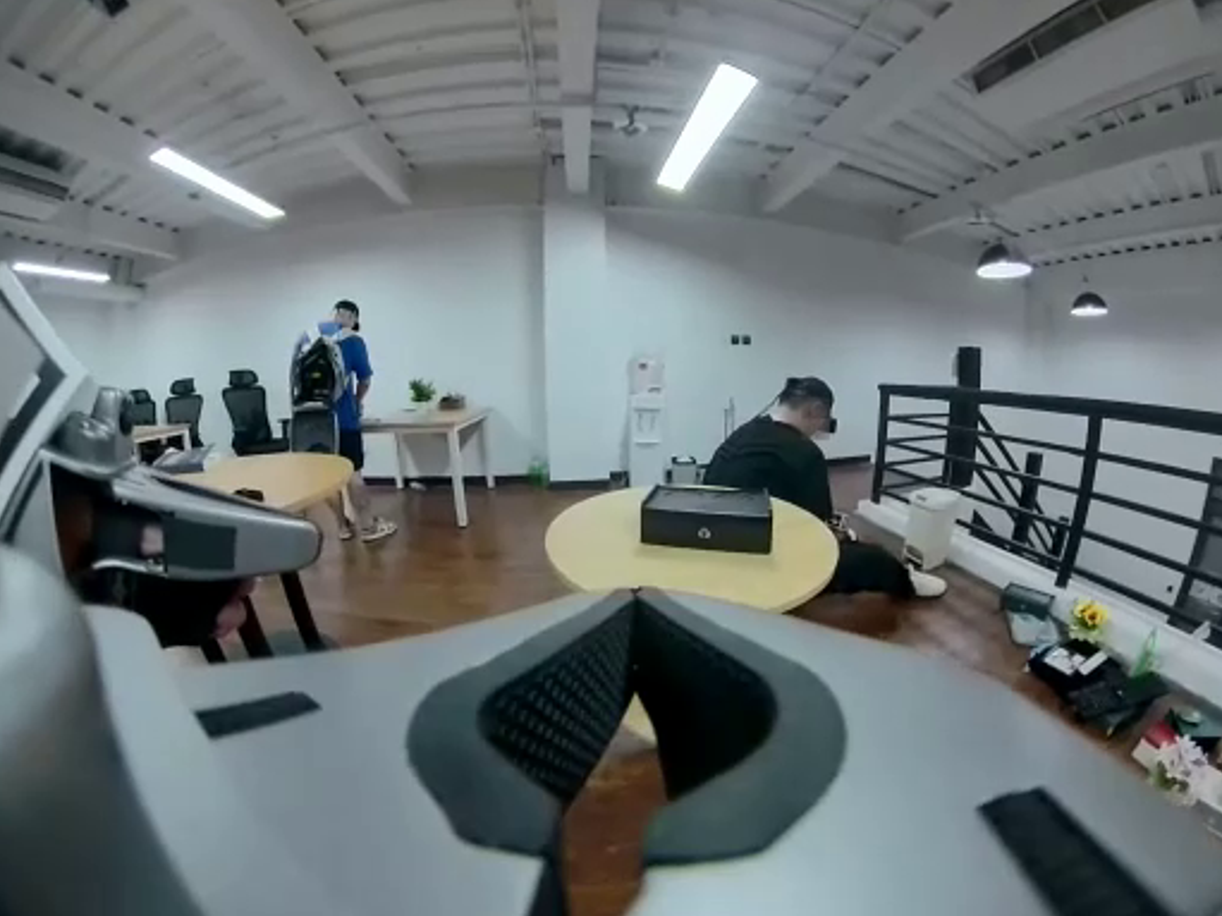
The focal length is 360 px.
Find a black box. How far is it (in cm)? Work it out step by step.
Position in the image: (706, 517)
Edges: (642, 513), (771, 524)
Size in pixels = √((771 − 642)² + (524 − 513)²) = 129 px
Real size ≈ 23.1 cm
Distance from the camera = focal length × real size ÷ size in pixels = 360 × 23.1 ÷ 129 = 64.5 cm
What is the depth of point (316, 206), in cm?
264.1
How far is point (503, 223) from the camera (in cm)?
298.0
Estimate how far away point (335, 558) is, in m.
1.739
